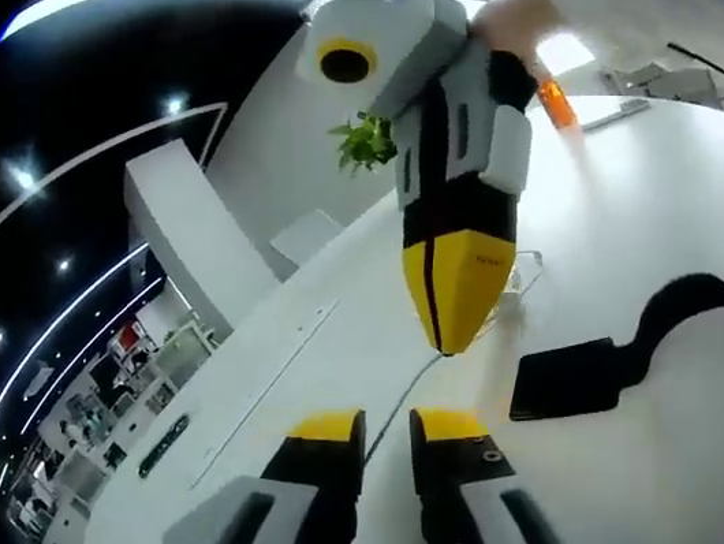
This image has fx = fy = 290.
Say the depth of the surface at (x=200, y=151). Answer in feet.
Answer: 9.7
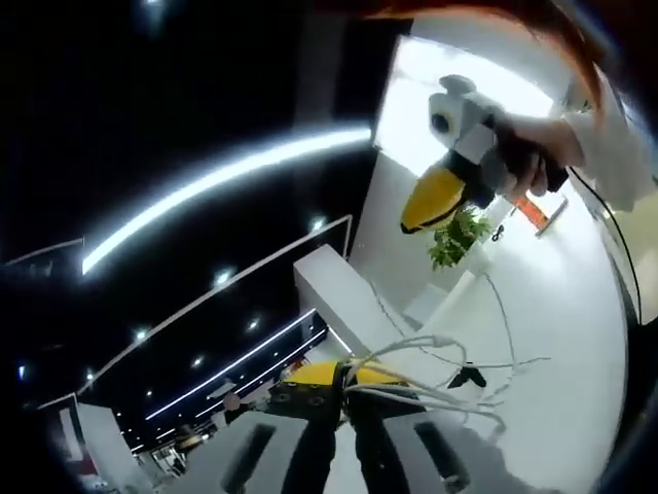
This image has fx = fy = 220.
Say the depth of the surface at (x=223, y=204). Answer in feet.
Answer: 6.4
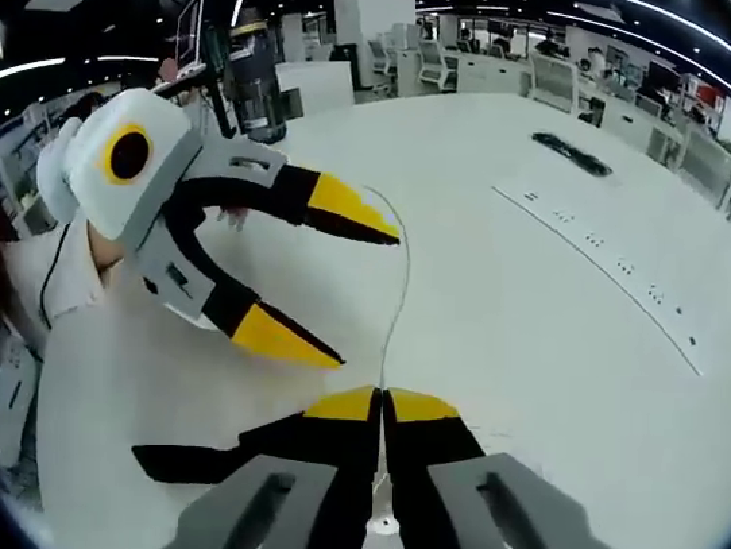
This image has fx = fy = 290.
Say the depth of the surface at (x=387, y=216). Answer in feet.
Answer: 0.8
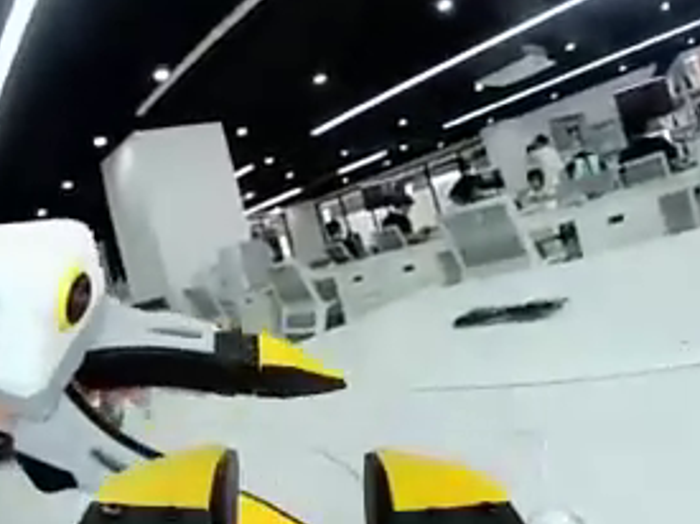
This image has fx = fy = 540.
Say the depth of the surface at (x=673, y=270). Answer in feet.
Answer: 2.0
